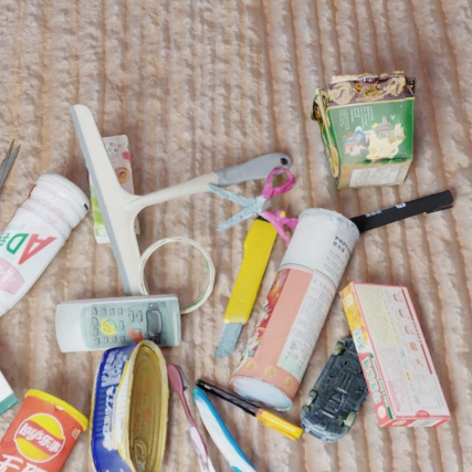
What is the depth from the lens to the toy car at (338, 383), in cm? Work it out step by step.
Opposite edges: (352, 341), (304, 430)
Actual size across the line of sight: about 10.6 cm
Size in the image = sqrt((352 - 304)^2 + (430 - 341)^2) = 101 px
Focal length: about 1010 px
Depth = focal length * actual size / size in the image = 1010 * 10.6 / 101 = 106.0 cm
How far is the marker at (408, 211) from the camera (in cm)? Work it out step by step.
Opposite edges: (355, 225), (454, 197)
Actual size across the line of sight: about 11.8 cm
Size in the image = sqrt((454 - 355)^2 + (225 - 197)^2) = 103 px
Depth = focal length * actual size / size in the image = 1010 * 11.8 / 103 = 115.7 cm
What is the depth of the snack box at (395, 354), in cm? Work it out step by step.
Opposite edges: (370, 283), (415, 426)
Actual size across the line of sight: about 15.7 cm
Size in the image = sqrt((415 - 370)^2 + (426 - 283)^2) = 150 px
Depth = focal length * actual size / size in the image = 1010 * 15.7 / 150 = 105.7 cm
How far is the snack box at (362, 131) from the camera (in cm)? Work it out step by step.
Opposite edges: (364, 73), (364, 187)
Actual size across the line of sight: about 13.0 cm
Size in the image = 187 - 73 = 114 px
Depth = focal length * actual size / size in the image = 1010 * 13.0 / 114 = 115.2 cm
